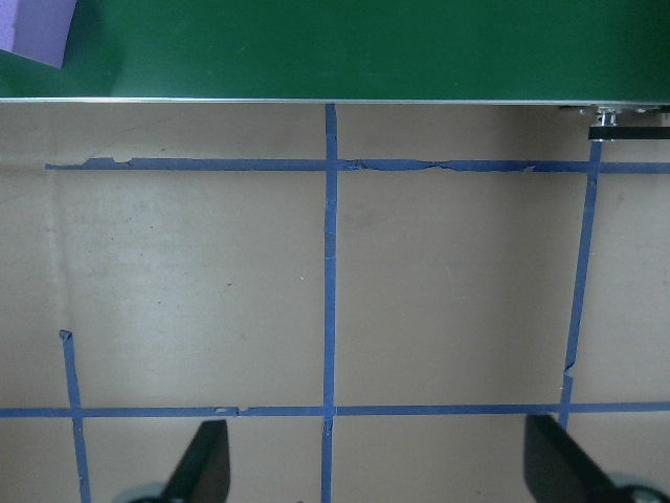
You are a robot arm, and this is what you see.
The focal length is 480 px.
Question: Work out which of the surface at (203, 438) and the surface at (377, 419) is closer to the camera.
Answer: the surface at (203, 438)

Question: What is the depth value of the surface at (588, 347)? A rough figure will do.
Answer: 48 centimetres

Question: Between the surface at (588, 347) and the surface at (90, 192), how far is it? A rough figure will do.
Answer: 50 centimetres

Question: In this picture, how far from the camera is the surface at (90, 192)? A rough figure will do.
Answer: 43 centimetres

Question: Which one is closer to the lens, the surface at (22, 50) or the surface at (487, 459), in this image?
Answer: the surface at (22, 50)

Question: Distance of the surface at (444, 331) from the lens? A rough figure will do.
Answer: 47 centimetres

